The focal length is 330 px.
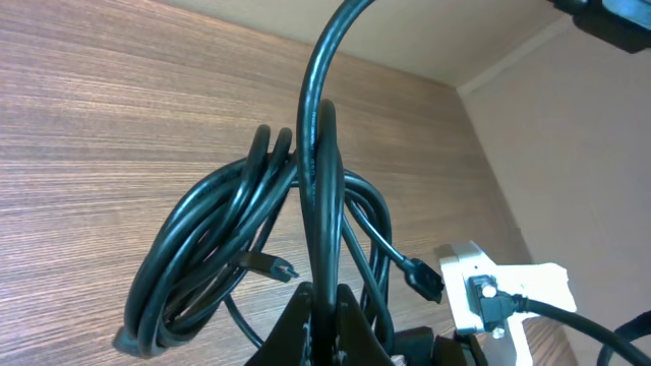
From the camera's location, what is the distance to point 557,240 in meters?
0.699

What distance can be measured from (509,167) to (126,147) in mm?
773

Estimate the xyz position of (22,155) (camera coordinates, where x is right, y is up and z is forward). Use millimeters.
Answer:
(-259, 25, 279)

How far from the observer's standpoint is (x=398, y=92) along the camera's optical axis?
0.688 m

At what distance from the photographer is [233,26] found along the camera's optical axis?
484 millimetres

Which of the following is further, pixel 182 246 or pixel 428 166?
pixel 428 166

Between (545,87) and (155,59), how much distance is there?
0.761 m

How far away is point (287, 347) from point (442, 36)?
720 mm

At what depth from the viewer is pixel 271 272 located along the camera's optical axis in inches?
4.10

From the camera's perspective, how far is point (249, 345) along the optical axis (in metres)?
0.323

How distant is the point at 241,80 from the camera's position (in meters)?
0.453

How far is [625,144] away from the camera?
61.5 centimetres

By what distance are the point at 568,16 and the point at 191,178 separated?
800 millimetres

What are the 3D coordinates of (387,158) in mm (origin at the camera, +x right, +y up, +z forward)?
(105, 45, 573)

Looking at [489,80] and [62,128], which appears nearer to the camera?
[62,128]

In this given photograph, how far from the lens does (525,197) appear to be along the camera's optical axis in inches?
29.43

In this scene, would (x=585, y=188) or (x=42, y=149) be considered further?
(x=585, y=188)

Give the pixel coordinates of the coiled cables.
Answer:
[225,239]
